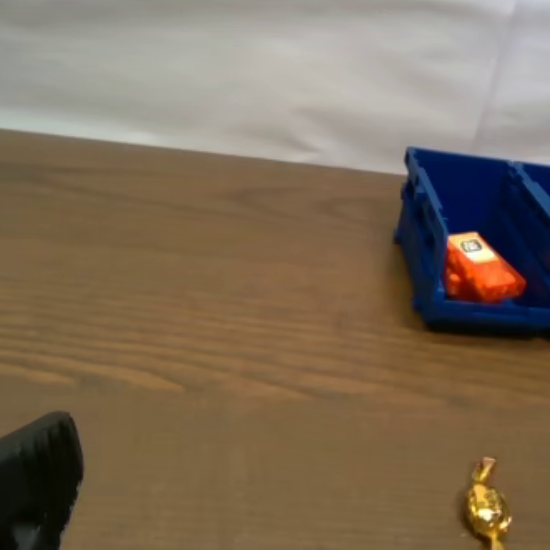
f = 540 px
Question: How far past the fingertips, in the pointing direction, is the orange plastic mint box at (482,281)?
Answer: It's 27.1 centimeters.

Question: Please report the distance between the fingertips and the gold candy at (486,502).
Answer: Looks like 20.8 centimeters.

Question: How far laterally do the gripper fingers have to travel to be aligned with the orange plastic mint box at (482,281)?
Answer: 9.2 centimeters right, approximately.

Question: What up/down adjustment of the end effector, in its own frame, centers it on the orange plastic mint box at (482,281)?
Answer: Move 11.7 centimeters down.

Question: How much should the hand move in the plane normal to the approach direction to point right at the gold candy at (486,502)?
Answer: The gripper should go 7.0 centimeters right and 15.7 centimeters down.

